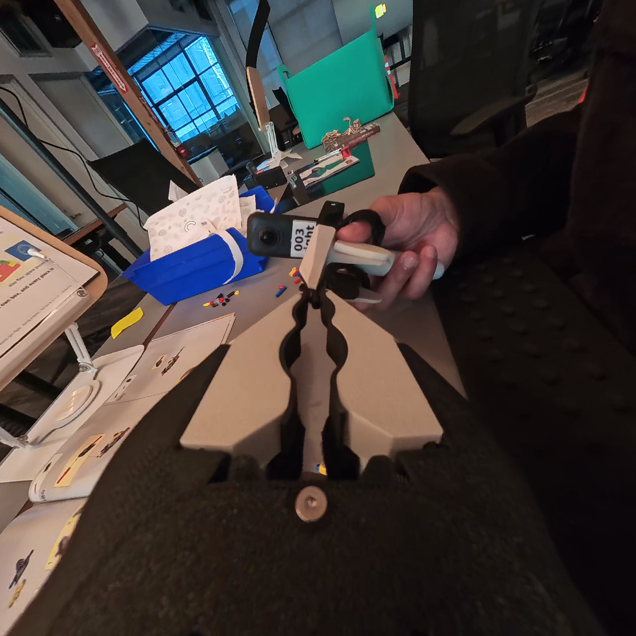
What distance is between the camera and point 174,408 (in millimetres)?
72

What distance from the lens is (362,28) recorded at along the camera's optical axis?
4851 mm

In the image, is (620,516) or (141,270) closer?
(620,516)

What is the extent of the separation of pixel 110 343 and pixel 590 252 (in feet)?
2.490

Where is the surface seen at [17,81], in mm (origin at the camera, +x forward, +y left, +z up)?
(3336, 3758, 2959)

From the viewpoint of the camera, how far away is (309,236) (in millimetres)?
290

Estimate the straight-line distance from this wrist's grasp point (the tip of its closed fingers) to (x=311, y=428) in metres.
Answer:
0.147

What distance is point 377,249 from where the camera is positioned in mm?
192

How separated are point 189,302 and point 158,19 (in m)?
5.982

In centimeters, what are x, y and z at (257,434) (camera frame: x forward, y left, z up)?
(6.6, 1.5, -2.9)

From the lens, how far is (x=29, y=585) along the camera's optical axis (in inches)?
9.06

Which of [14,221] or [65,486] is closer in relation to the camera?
[65,486]

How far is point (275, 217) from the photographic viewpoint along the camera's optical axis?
0.910 ft

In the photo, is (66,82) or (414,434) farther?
(66,82)

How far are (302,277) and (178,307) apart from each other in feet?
1.625

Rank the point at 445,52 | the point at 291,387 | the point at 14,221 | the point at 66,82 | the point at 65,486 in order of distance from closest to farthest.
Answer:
the point at 291,387
the point at 65,486
the point at 14,221
the point at 445,52
the point at 66,82

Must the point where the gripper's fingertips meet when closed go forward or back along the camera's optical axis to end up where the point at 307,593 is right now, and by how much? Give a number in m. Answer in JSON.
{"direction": "back", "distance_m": 0.113}

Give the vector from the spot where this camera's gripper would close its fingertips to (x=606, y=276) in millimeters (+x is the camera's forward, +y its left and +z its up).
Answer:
(31, -199, 14)

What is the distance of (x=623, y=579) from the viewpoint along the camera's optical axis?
0.371ft

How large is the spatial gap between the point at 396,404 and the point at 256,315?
365mm

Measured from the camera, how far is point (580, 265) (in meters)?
0.203

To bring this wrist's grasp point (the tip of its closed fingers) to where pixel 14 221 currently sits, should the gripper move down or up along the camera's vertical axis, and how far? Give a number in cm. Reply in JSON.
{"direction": "up", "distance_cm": 12.7}

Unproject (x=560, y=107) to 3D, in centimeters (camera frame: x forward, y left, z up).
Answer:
(207.7, -189.1, 164.1)

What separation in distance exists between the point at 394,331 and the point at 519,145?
20.0 cm

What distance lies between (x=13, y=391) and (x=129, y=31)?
16.234 ft

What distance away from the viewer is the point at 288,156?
4.280 feet

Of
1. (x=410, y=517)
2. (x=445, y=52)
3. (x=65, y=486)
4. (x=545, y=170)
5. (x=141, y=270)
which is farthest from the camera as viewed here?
(x=445, y=52)
